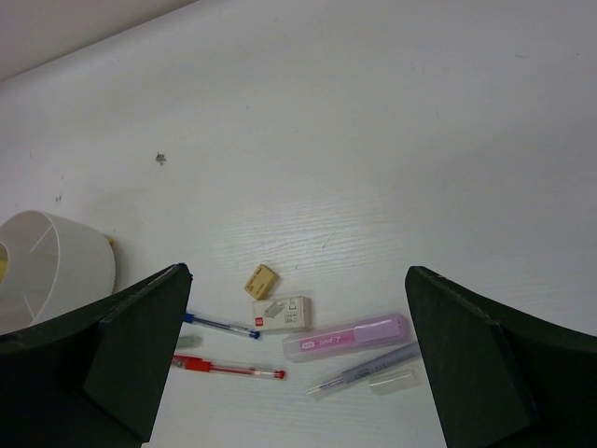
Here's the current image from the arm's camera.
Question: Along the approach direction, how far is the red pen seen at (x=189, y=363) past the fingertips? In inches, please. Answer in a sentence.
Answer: The remaining forward travel before the fingers are even with the red pen seen at (x=189, y=363) is 2.4in.

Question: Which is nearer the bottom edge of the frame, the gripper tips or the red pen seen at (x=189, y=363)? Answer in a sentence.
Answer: The red pen seen at (x=189, y=363) is closer to the bottom edge than the gripper tips.

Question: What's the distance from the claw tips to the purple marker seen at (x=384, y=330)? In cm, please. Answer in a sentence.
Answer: Distance from the claw tips to the purple marker seen at (x=384, y=330) is estimated at 19.9cm.

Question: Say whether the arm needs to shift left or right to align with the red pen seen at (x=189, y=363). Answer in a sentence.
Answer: Compared with the jaws, the red pen seen at (x=189, y=363) is off to the left.

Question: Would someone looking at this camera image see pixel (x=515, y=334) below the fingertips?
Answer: Yes.

